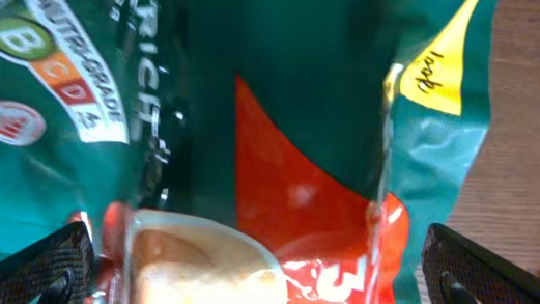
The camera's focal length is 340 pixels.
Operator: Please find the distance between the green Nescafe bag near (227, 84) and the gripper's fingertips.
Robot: The gap is 47 millimetres.
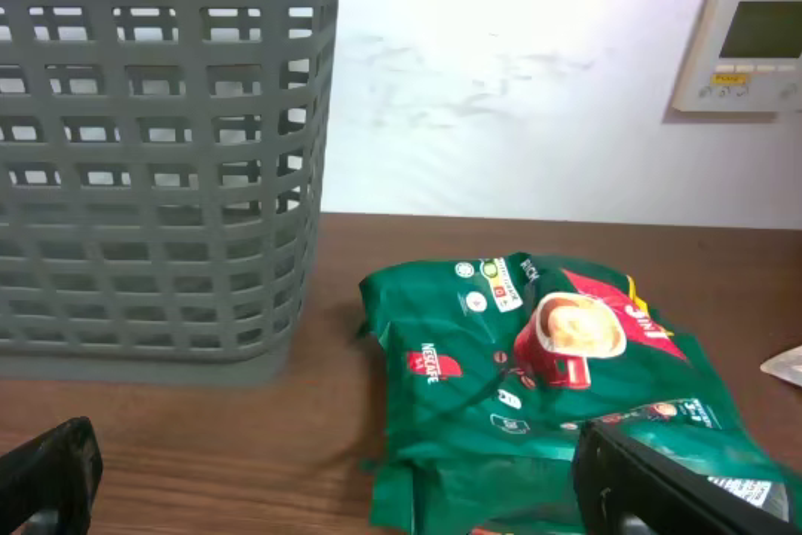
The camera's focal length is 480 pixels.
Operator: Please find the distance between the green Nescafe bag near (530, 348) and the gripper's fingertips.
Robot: The gap is 220 millimetres.
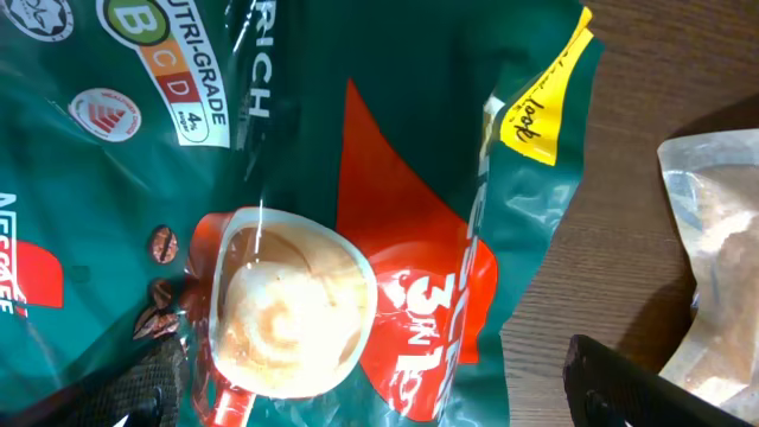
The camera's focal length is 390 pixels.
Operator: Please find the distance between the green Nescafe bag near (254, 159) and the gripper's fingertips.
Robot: The gap is 56 millimetres.
